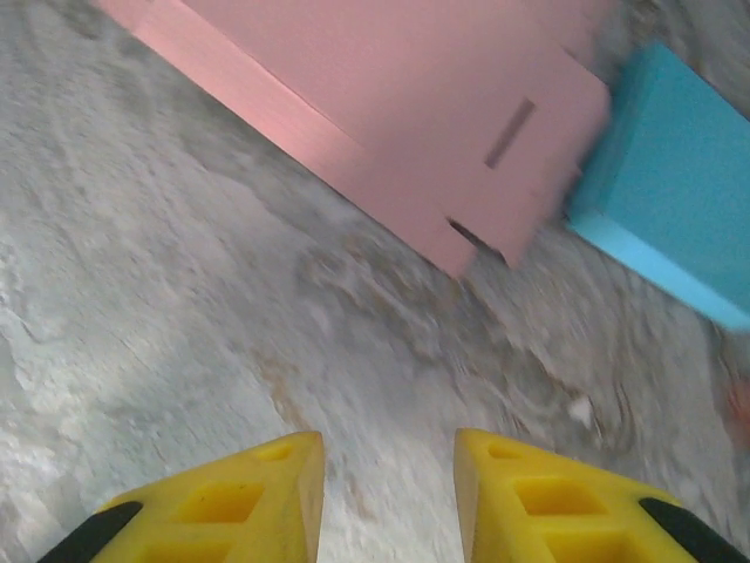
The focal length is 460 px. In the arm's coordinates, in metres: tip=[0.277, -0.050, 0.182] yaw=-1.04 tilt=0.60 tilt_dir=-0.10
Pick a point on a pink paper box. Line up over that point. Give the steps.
Pink paper box: at (387, 94)
Where the gripper would land: (271, 355)
Offset right in the picture ~ 0.063 m
Offset up in the picture ~ 0.149 m
Picture right, in the arm's axes = (cos(yaw), sin(yaw)) = (cos(-1.04), sin(-1.04)) = (0.506, -0.862)
Picture up, in the arm's axes = (-sin(yaw), cos(yaw)) = (0.862, 0.506)
Move = offset right * picture right + offset up * picture up = 0.063 * (0.506, -0.862) + 0.149 * (0.862, 0.506) = (0.160, 0.021) m
Target = tip + move = (0.277, -0.050) + (0.160, 0.021) = (0.437, -0.029) m
Distance to move = sqrt(0.160**2 + 0.021**2) = 0.161 m
Lined up to begin with (within 0.02 m)? 0.161 >= 0.02, so no
